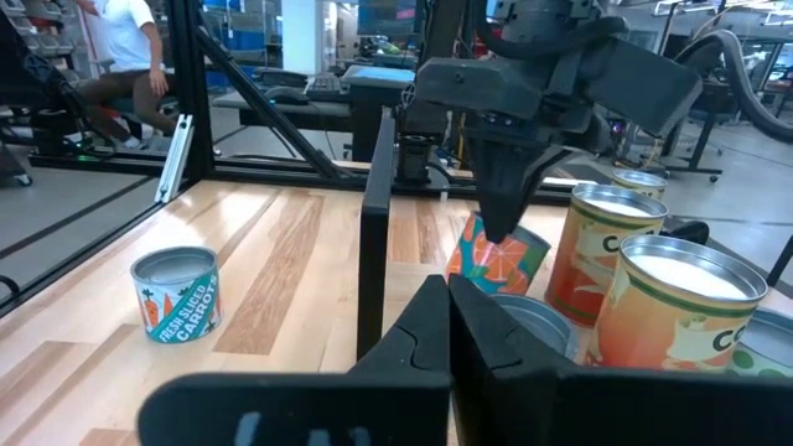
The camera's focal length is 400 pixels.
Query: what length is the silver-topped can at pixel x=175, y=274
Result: ~84mm.
